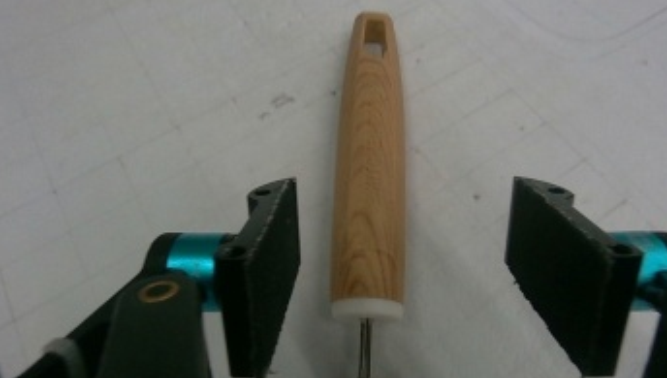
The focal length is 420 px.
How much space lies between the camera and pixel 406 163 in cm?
15.4

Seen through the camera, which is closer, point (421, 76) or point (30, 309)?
point (30, 309)

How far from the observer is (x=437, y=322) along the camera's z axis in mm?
129

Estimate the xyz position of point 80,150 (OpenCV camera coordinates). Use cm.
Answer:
(-9.6, -1.5, 16.6)

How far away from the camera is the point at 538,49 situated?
0.174 metres

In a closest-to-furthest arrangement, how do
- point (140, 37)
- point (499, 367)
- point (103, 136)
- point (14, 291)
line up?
point (499, 367)
point (14, 291)
point (103, 136)
point (140, 37)

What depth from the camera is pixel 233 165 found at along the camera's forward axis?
0.521 feet

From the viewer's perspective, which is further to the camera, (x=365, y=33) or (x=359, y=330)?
(x=365, y=33)

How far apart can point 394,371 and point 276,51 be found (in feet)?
0.440

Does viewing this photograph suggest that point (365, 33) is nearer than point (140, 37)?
Yes

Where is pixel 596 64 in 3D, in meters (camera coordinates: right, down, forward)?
(0.109, -0.052, 0.168)

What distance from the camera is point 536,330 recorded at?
125 millimetres

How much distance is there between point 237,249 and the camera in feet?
0.231

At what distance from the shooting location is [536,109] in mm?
161

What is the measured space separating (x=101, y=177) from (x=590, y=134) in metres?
0.183

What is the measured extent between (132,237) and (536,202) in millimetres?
128

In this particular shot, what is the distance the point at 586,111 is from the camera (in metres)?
0.159

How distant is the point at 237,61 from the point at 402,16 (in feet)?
0.246

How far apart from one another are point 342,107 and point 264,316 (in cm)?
9.8

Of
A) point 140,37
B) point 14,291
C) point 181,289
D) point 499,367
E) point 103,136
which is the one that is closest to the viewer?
point 181,289

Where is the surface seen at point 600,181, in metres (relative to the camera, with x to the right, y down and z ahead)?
(0.096, -0.003, 0.145)

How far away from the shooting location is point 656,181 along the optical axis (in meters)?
0.144

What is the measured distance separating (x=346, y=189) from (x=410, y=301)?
0.135 ft
